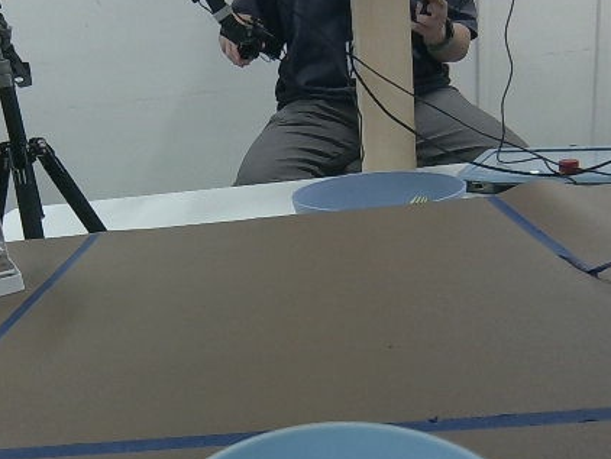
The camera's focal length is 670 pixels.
Query: How far from the camera would you say the surface at (12, 385) is?
A: 17.6 centimetres
B: 8.3 centimetres
C: 37.3 centimetres
Result: C
Query: how far between the surface at (149, 90) and the surface at (12, 385)
A: 216.6 centimetres
B: 114.1 centimetres
C: 411.1 centimetres
D: 60.1 centimetres
Result: A
Query: What distance separates the surface at (571, 9) from the surface at (256, 443)?
A: 148.3 centimetres
B: 258.2 centimetres
Result: B
Query: Report the depth value at the surface at (277, 252).
A: 12.5 centimetres
B: 122.2 centimetres
C: 26.8 centimetres
D: 57.2 centimetres
Result: D
Query: i need the depth for the surface at (256, 443)
A: 11.5 centimetres
B: 19.6 centimetres
C: 33.3 centimetres
Result: B
Query: what depth is the surface at (381, 87) at
A: 17.1 centimetres
B: 33.2 centimetres
C: 124.8 centimetres
D: 64.4 centimetres
Result: C
